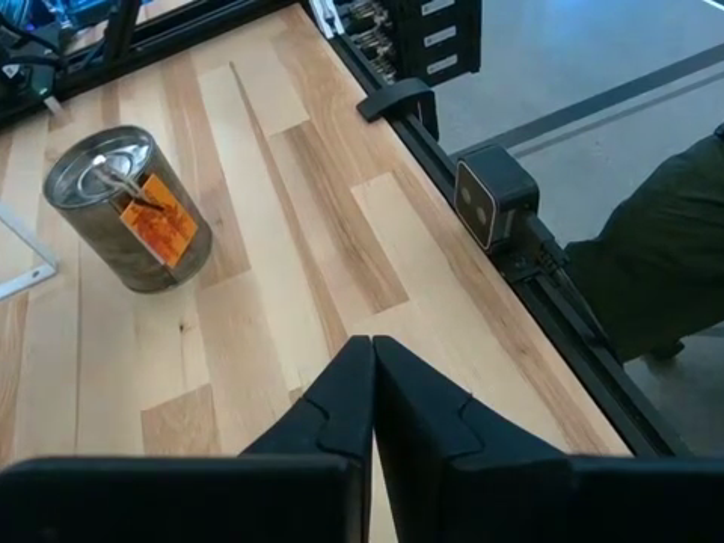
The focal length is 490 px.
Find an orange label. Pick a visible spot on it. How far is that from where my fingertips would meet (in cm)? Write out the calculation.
Where the fingertips would meet: pixel (374, 364), depth: about 11.0 cm
Orange label: pixel (163, 227), depth: about 32.4 cm
Ahead = object depth - fingertip depth = 32.4 - 11.0 = 21.4 cm
Right of the fingertips: about -12.0 cm
Down from the fingertips: about -5.3 cm
Total distance = sqrt(ahead^2 + right^2 + down^2) = sqrt(21.4^2 + (-12.0)^2 + (-5.3)^2) = 25.1 cm
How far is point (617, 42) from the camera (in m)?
1.730
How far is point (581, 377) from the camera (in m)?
0.252
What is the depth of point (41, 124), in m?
0.583
